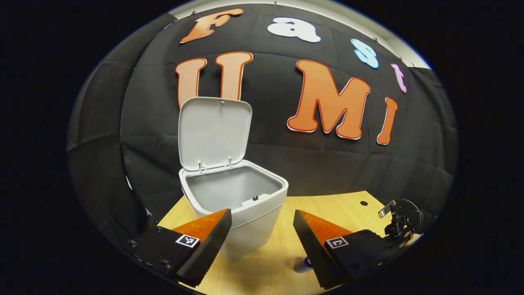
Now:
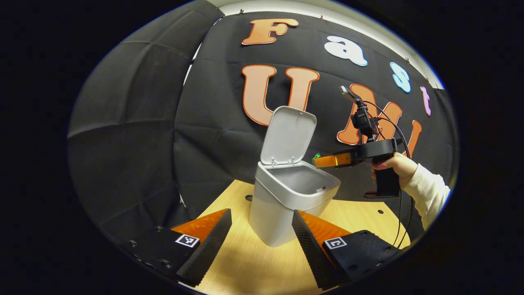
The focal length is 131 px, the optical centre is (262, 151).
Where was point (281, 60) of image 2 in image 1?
[216, 50]
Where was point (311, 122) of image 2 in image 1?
[244, 111]
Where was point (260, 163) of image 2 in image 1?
[183, 170]
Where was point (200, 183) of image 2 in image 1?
[158, 194]
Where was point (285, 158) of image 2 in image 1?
[217, 160]
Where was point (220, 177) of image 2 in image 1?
[175, 185]
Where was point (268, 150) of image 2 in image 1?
[189, 152]
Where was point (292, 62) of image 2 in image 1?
[227, 50]
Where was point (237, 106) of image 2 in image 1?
[173, 108]
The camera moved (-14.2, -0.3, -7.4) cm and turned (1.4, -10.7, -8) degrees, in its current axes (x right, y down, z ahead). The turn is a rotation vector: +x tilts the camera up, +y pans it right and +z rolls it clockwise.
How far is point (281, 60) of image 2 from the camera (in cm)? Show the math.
Match in image 1: (216, 50)
Lens distortion: too large to triangulate
Depth ≈ 43.7 cm
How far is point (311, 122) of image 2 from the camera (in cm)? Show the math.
Match in image 1: (244, 111)
Lens distortion: too large to triangulate
Depth ≈ 44.2 cm
